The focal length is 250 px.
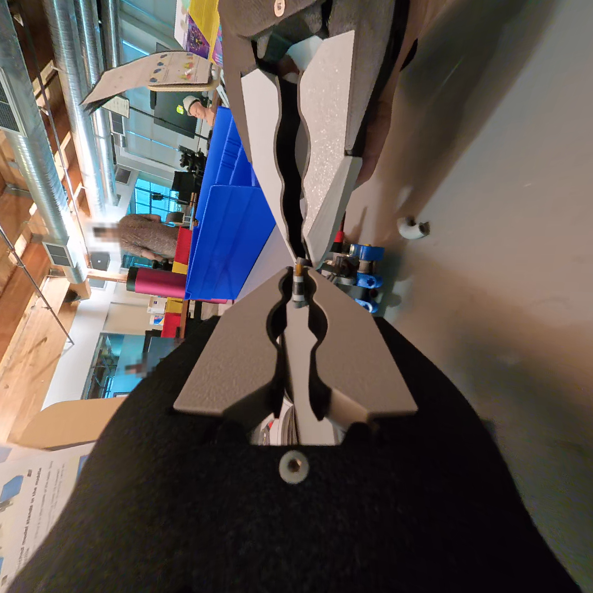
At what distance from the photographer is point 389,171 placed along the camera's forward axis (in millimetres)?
178

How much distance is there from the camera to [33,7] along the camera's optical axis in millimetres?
3435

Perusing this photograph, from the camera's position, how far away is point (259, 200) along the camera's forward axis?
334mm

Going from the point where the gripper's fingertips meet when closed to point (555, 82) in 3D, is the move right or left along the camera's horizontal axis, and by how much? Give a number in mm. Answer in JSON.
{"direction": "right", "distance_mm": 105}

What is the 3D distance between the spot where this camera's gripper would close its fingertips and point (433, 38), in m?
0.18

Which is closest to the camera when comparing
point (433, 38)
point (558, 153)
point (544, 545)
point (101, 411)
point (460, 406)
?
point (544, 545)

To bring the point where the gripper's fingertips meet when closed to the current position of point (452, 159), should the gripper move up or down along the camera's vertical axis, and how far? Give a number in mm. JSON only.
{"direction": "up", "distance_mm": 61}

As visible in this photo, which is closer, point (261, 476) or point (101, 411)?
point (261, 476)

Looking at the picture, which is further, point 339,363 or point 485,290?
point 485,290

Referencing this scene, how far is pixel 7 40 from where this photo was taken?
2.37m

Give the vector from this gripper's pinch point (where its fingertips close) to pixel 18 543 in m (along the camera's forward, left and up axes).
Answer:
(0.158, 0.346, -0.322)

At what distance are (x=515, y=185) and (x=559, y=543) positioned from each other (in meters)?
0.13

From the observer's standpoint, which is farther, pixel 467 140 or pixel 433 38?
pixel 433 38

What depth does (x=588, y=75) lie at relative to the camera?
0.09m

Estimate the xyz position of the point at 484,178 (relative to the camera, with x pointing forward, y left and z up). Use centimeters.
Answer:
(12.0, -9.0, 5.7)

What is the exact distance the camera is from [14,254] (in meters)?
3.54

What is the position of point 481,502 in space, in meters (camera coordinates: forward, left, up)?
(0.049, -0.036, -0.040)

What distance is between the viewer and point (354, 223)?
0.677ft

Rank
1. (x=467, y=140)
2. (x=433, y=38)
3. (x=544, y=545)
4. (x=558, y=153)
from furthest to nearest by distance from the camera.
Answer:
(x=433, y=38)
(x=467, y=140)
(x=558, y=153)
(x=544, y=545)

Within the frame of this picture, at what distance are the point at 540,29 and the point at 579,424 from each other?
0.16 metres

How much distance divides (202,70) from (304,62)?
1.03 metres

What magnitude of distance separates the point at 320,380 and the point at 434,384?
1.28 inches

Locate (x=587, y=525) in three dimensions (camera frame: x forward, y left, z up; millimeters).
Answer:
(78, -91, -71)

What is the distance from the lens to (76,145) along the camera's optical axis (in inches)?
185.15

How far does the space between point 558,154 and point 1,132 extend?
538.2 cm

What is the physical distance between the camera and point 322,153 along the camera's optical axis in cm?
11.5

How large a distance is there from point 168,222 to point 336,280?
562.6 centimetres
